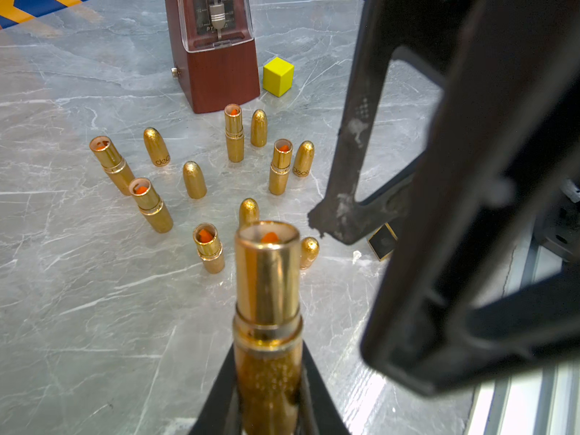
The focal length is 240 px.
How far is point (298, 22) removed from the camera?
42.8 cm

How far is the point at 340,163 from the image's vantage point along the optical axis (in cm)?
8.7

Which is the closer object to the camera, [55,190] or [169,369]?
[169,369]

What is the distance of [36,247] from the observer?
19.6 cm

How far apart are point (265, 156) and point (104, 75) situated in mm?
250

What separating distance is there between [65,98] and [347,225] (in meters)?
0.38

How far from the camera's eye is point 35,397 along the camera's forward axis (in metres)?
0.15

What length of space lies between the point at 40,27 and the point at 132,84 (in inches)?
8.24

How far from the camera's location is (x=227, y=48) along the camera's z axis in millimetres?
258

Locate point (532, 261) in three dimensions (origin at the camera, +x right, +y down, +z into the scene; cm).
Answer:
(24.1, 4.1, 26.7)

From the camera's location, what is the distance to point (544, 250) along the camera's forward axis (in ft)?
0.90

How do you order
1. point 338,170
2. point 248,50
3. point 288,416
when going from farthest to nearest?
point 248,50
point 338,170
point 288,416

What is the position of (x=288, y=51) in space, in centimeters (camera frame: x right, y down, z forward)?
(-0.4, -24.6, 38.3)

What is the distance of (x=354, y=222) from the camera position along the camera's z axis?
0.311ft

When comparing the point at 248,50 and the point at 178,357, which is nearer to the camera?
the point at 178,357

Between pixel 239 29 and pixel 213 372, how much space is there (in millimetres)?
313

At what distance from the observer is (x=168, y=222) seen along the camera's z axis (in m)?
0.21
